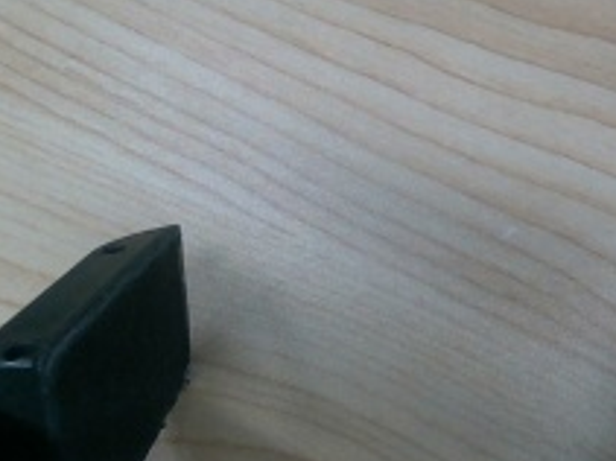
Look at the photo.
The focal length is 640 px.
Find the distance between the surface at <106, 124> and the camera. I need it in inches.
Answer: It's roughly 5.2 in from the lens.
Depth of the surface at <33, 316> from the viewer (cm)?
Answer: It's 7.1 cm away.
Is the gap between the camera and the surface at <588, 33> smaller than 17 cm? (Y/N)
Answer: Y
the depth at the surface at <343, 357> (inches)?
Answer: About 4.2 in from the camera.
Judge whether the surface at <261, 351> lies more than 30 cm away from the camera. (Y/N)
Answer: N
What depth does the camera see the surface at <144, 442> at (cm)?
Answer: It's roughly 8.3 cm from the lens.
